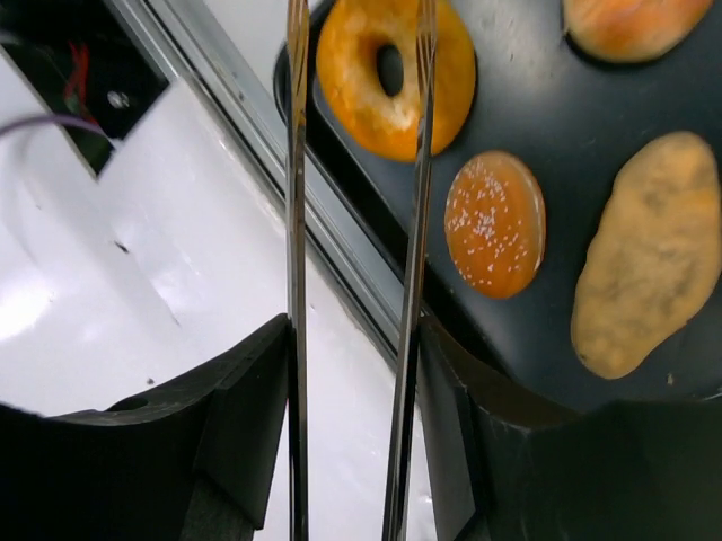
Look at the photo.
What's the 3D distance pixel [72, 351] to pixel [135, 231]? 0.173 m
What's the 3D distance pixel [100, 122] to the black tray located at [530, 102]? 0.319 m
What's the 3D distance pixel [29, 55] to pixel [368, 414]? 0.393 m
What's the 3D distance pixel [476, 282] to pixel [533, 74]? 0.120 m
